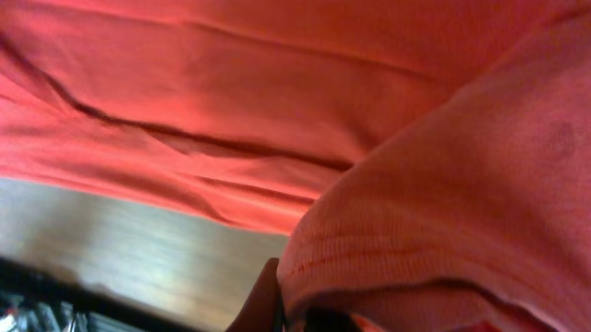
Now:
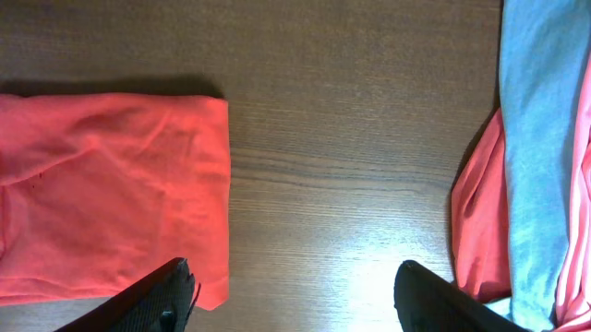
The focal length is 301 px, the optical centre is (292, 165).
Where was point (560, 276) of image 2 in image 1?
out of view
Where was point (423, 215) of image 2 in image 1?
out of view
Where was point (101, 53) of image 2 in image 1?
out of view
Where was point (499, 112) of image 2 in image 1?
out of view
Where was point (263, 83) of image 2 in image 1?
out of view
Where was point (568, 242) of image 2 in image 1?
out of view
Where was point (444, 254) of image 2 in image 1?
out of view
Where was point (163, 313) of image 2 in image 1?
on the gripper
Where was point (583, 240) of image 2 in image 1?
out of view
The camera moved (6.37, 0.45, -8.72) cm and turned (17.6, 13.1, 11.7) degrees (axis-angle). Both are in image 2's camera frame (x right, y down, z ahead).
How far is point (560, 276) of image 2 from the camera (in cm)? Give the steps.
Match in image 1: out of view, so can't triangulate
Estimated depth ≈ 28.4 cm
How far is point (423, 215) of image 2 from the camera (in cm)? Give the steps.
Match in image 1: out of view, so can't triangulate
Estimated depth ≈ 29.6 cm
